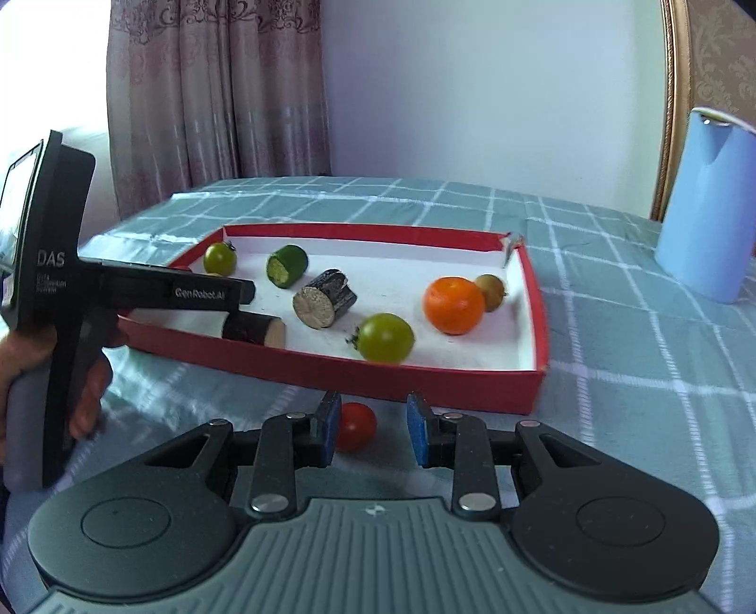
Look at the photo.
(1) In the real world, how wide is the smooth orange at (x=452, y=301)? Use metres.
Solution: 0.044 m
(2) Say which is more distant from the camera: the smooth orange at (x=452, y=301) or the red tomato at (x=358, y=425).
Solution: The smooth orange
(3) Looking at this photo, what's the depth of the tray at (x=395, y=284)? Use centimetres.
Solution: 31.1 cm
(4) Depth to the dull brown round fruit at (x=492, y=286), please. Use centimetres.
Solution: 25.9 cm
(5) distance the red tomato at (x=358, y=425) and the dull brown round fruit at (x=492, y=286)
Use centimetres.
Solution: 16.1 cm
